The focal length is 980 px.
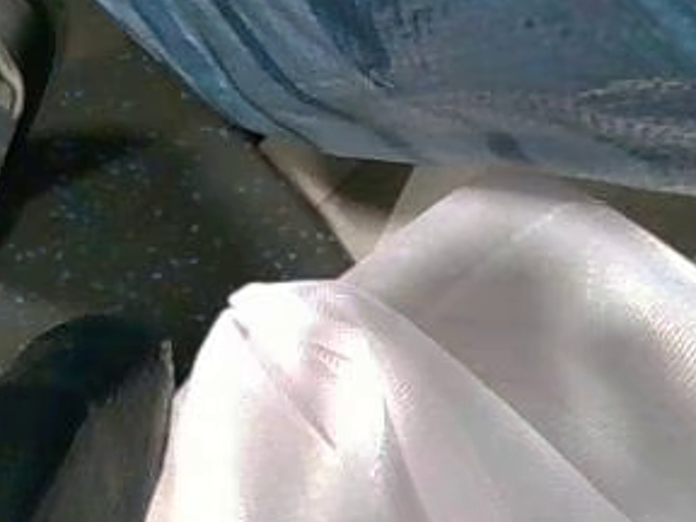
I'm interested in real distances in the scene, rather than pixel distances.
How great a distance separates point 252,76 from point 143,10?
0.073 m

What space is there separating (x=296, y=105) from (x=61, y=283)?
39.4 cm

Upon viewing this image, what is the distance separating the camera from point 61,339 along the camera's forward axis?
0.289ft

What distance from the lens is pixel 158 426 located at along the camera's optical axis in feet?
0.318

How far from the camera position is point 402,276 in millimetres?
273

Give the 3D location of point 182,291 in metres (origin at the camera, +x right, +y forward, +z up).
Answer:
(-0.105, 0.623, -0.019)

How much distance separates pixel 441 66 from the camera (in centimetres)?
16.6

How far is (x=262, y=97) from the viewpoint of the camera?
0.270m

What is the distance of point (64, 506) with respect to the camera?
0.070 m

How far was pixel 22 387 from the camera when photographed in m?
0.077

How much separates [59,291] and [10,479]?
1.843 ft

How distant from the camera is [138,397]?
8.9 centimetres

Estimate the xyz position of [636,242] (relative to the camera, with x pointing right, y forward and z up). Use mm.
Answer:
(71, 241, 5)

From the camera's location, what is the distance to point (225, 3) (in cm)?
20.4

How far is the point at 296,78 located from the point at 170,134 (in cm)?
38.7

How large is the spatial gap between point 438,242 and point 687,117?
5.41 inches

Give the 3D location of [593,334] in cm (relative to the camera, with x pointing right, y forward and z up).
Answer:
(5.8, 23.3, -1.7)
